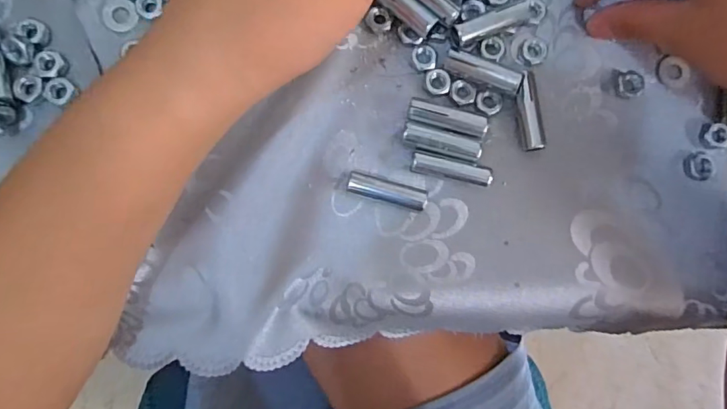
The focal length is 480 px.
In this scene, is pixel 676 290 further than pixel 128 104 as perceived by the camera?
Yes

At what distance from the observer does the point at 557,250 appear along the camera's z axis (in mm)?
237

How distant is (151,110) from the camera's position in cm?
15.7

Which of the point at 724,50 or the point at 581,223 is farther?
the point at 581,223

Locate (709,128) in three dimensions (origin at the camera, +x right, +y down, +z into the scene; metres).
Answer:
(0.177, -0.039, 0.238)

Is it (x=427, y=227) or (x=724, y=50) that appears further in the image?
(x=427, y=227)

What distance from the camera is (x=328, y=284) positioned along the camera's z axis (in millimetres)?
235

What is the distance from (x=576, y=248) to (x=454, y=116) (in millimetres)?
90

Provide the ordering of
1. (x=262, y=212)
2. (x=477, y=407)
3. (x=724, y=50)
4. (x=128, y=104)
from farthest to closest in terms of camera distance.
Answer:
(x=477, y=407), (x=262, y=212), (x=724, y=50), (x=128, y=104)

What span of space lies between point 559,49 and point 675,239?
4.46 inches

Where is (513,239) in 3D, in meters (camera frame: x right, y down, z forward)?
(0.075, 0.017, 0.237)

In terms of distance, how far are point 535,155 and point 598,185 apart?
36 mm

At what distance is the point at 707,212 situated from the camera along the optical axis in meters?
0.238

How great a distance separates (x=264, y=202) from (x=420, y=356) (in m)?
0.160

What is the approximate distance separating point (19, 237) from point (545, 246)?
22.0 centimetres

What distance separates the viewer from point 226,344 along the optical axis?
239mm

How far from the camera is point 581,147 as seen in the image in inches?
9.46

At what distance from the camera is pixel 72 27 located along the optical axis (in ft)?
0.796

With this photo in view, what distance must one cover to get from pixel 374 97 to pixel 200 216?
4.06 inches

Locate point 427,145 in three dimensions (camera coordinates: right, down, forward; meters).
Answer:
(0.031, -0.029, 0.232)

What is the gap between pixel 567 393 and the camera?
1002mm

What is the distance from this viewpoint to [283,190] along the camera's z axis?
0.237 m

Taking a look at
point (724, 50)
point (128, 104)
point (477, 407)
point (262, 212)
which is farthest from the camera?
point (477, 407)
